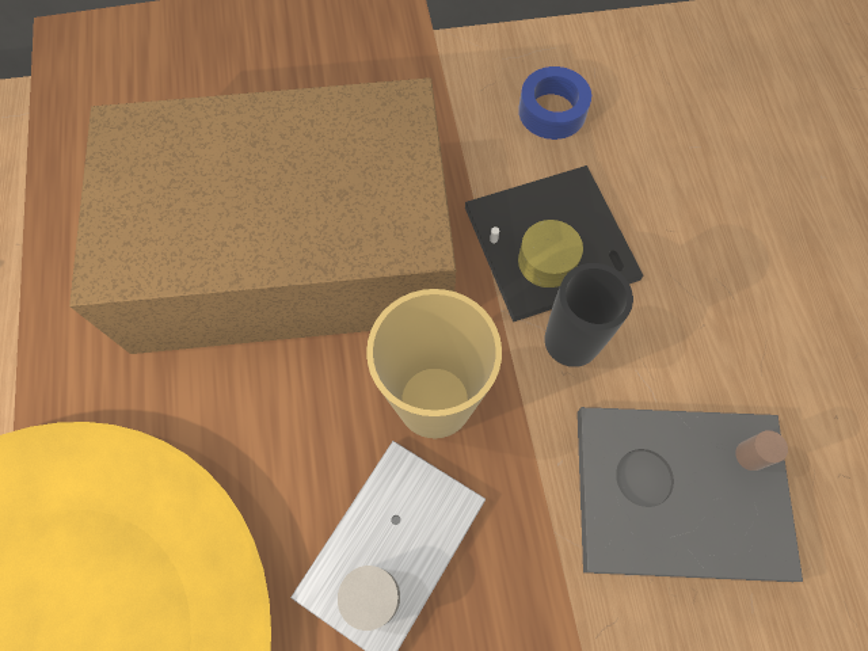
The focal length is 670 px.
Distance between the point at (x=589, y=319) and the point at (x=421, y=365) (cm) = 11.1 centimeters
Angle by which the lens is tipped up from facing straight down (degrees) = 22°
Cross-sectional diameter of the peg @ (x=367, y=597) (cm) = 3.1 centimeters
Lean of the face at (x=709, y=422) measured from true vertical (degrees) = 90°
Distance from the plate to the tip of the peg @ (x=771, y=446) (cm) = 2.5 centimeters
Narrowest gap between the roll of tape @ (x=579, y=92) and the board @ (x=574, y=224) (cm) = 3.1 centimeters
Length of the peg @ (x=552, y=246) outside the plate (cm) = 2.0 centimeters
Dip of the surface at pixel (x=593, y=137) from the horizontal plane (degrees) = 0°
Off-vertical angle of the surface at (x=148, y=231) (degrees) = 90°
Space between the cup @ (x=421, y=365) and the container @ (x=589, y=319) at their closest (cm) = 4.6 centimeters
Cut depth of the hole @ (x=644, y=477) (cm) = 0.5 centimeters
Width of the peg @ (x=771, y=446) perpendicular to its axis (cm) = 1.8 centimeters
